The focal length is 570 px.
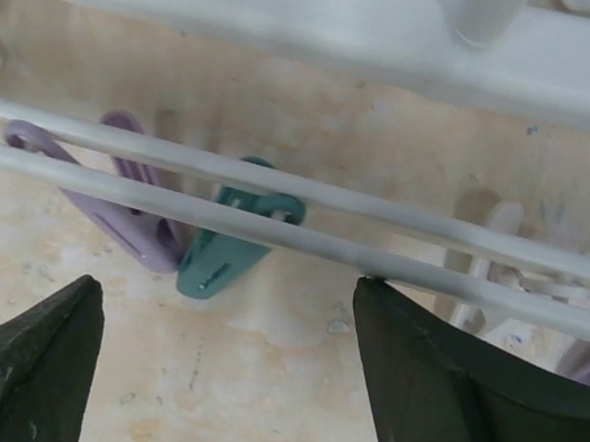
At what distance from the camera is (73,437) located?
0.122 metres

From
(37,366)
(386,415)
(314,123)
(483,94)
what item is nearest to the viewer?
(37,366)

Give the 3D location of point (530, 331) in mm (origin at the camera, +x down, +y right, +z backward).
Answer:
(37, 78, -196)

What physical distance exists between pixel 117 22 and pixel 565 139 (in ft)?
0.519

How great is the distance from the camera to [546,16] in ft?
0.479

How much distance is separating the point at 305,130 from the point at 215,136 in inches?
1.26

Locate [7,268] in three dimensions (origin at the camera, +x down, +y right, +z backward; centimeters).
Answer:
(1.9, -11.3, -21.3)

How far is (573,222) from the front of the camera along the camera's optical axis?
19.1cm

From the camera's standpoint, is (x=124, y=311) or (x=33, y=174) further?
(x=124, y=311)

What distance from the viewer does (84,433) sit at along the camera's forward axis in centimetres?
21.7

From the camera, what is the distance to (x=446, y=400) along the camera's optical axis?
89 mm

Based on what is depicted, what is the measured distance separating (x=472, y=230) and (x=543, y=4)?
8.8 cm

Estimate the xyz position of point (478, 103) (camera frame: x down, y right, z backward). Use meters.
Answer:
(-0.031, 0.049, -0.156)

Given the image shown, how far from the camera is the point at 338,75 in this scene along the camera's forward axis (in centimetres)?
19.3

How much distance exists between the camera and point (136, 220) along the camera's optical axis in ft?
0.570

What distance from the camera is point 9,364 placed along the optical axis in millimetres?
86

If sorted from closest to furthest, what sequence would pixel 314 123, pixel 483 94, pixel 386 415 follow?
pixel 386 415
pixel 483 94
pixel 314 123

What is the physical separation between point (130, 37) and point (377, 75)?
0.096m

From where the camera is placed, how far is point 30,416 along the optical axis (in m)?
0.095

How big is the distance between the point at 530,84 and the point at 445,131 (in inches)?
1.84

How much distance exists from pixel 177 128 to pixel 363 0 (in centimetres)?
8.3

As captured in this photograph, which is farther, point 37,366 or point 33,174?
point 33,174

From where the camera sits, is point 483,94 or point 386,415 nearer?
point 386,415
